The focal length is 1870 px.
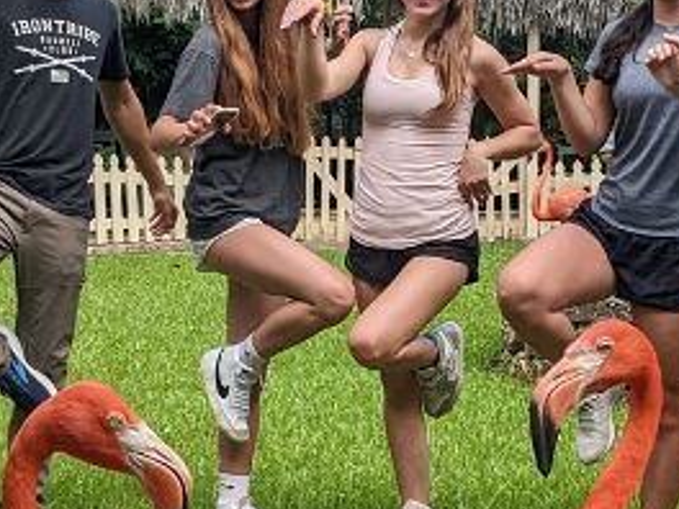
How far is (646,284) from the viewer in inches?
242

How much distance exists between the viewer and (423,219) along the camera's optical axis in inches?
259

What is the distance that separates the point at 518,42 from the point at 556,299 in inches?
746

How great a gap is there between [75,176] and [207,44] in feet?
2.19

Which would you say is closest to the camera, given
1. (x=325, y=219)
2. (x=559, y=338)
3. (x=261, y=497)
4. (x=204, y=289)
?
(x=559, y=338)

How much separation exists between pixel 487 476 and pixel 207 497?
1.30 m

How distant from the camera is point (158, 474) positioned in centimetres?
286

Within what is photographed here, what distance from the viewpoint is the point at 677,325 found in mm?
6140

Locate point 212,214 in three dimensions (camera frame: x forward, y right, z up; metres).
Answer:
(6.64, -0.45, 0.14)

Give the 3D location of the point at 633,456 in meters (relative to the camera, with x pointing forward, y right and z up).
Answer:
(3.69, 0.56, -0.39)

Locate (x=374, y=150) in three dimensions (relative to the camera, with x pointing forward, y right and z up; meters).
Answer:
(6.69, 0.12, 0.36)

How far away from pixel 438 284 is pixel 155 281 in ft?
31.0

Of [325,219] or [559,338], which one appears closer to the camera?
[559,338]

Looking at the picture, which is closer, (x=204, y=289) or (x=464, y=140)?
(x=464, y=140)

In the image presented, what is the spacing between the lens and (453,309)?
14.0m

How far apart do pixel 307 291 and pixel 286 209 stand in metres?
0.34

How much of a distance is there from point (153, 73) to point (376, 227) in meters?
16.9

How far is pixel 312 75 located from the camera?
659cm

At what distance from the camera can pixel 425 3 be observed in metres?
6.63

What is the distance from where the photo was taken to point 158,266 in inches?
678

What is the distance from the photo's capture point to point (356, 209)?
6.74m

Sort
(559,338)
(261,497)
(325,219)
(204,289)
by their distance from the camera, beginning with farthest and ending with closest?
(325,219)
(204,289)
(261,497)
(559,338)
